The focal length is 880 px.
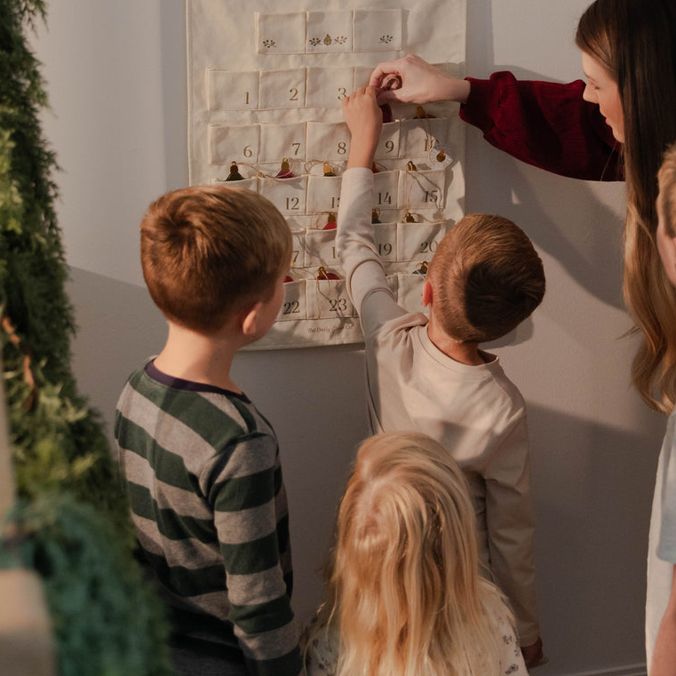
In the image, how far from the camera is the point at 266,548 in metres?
0.98

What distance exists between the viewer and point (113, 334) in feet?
4.79

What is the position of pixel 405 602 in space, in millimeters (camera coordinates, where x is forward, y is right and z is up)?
(1025, 77, -301)

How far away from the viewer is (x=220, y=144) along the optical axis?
142 cm

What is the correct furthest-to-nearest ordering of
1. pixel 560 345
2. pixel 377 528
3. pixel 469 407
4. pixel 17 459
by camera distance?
pixel 560 345 > pixel 469 407 > pixel 377 528 > pixel 17 459

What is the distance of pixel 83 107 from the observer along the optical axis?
1.36 meters

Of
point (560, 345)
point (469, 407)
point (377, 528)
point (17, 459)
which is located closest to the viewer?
point (17, 459)

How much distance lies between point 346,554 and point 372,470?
0.10m

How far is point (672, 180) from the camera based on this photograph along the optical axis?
990 millimetres

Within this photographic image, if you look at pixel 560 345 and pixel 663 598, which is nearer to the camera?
pixel 663 598

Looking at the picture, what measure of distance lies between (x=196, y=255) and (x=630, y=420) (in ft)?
3.59

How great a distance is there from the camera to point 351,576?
1052 mm

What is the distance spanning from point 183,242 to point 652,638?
2.44 ft

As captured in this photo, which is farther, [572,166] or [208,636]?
[572,166]

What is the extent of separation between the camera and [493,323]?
4.13 feet

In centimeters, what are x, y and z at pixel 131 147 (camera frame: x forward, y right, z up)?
(139, -33, 30)

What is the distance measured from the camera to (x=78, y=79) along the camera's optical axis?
135cm

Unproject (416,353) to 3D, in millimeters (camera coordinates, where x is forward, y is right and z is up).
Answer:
(1328, 118, -22)

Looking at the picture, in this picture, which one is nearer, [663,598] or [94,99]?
[663,598]

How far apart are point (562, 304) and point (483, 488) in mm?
456

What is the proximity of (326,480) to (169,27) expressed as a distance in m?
0.83

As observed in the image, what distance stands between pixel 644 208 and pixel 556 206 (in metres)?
0.43

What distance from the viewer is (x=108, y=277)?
1.43 m
